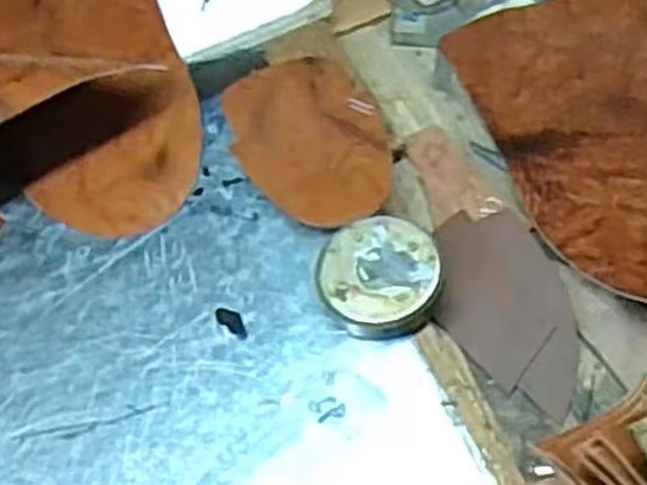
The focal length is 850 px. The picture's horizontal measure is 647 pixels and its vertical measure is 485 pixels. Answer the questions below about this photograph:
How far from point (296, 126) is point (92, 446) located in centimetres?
25.7

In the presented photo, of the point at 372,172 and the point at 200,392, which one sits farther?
the point at 372,172

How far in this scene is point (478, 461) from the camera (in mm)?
470

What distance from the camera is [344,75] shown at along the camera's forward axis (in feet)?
2.106

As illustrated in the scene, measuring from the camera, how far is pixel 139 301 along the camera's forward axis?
56.1cm

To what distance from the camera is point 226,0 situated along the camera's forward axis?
666mm

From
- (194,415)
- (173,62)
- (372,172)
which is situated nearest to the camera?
(194,415)

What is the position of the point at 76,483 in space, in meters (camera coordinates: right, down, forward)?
(-0.144, 0.140, 0.499)

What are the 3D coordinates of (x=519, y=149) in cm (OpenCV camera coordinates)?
(14.2, -6.8, 61.1)

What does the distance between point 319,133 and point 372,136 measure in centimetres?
4.0

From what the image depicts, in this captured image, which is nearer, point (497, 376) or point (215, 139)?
point (497, 376)

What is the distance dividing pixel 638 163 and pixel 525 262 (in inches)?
4.50

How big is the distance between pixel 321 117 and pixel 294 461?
0.251 metres

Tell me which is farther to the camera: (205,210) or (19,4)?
(19,4)

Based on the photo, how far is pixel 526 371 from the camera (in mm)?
526

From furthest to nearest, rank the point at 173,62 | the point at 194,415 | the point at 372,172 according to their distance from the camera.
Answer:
the point at 173,62, the point at 372,172, the point at 194,415

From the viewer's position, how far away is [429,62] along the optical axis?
672mm

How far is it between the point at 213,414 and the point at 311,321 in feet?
0.273

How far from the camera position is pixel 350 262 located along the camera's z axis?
20.67 inches

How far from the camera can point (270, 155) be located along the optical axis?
600 millimetres

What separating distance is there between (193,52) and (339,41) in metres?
0.123

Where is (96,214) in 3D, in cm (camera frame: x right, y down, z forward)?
(-15.8, -2.0, 59.8)

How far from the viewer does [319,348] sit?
526mm
